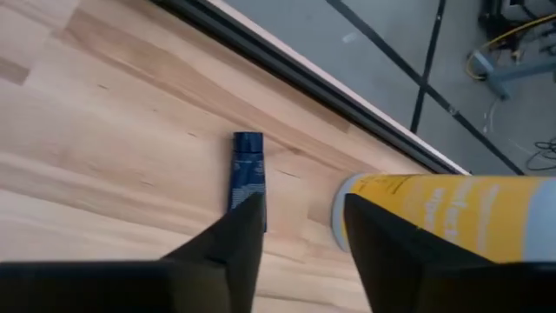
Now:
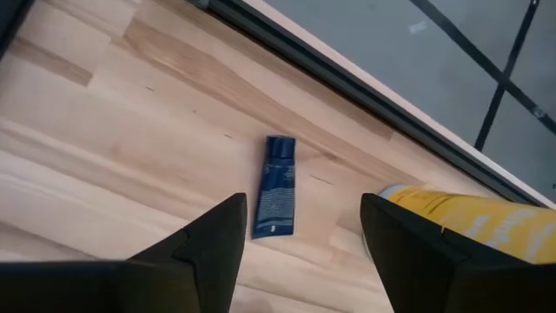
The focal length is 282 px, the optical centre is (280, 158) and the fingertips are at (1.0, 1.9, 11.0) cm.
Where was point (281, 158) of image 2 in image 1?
[251, 152]
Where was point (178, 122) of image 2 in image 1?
[137, 122]
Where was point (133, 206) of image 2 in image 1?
[91, 218]
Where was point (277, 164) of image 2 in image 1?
[247, 160]
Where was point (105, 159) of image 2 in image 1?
[51, 167]
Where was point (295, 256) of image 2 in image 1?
[272, 253]
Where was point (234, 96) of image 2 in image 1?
[196, 94]
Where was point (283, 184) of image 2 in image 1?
[254, 180]
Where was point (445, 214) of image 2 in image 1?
[406, 191]
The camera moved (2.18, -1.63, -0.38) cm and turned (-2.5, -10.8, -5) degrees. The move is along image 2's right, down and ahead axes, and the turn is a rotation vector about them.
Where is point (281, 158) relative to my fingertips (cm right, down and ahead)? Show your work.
Same point in image 1: (251, 152)
Lens distortion: small
Corrected for the turn = (251, 152) rotated by (2.5, 10.8, 5) degrees = (305, 139)
Parallax in x = 305 - 281 = 24 px
Pixels from centre = 305 - 280 = 25 px
Depth = (focal length * move right - pixels from centre * move ahead) / parallax = (282 * 2.18 - 25 * (-0.38)) / 24 = (614.76 - (-9.5)) / 24 = 624.26 / 24 = 26.0 cm
Right of the camera = (x - centre x) * depth / focal length = (281 - 280) * 26.0 / 282 = 0.1 cm
Down from the camera = (y - centre y) * depth / focal length = (158 - 158) * 26.0 / 282 = 0.0 cm
Offset = (right, down, depth) - fingertips = (0.1, 0.0, 26.0) - (1.0, 1.9, 11.0) = (-0.9, -1.9, 15.0) cm
Would closing now pinch that exact spot? no
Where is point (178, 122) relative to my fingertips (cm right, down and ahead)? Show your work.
Same point in image 1: (137, 122)
Lens distortion: small
Corrected for the turn = (137, 122) rotated by (2.5, 10.8, 5) degrees = (202, 103)
Parallax in x = 202 - 178 = 24 px
Pixels from centre = 202 - 280 = -78 px
Depth = (focal length * move right - pixels from centre * move ahead) / parallax = (282 * 2.18 - (-78) * (-0.38)) / 24 = (614.76 - 29.64) / 24 = 585.12 / 24 = 24.4 cm
Right of the camera = (x - centre x) * depth / focal length = (178 - 280) * 24.4 / 282 = -8.8 cm
Down from the camera = (y - centre y) * depth / focal length = (122 - 158) * 24.4 / 282 = -3.1 cm
Offset = (right, down, depth) - fingertips = (-8.8, -3.1, 24.4) - (1.0, 1.9, 11.0) = (-9.8, -5.0, 13.4) cm
Would closing now pinch that exact spot? no
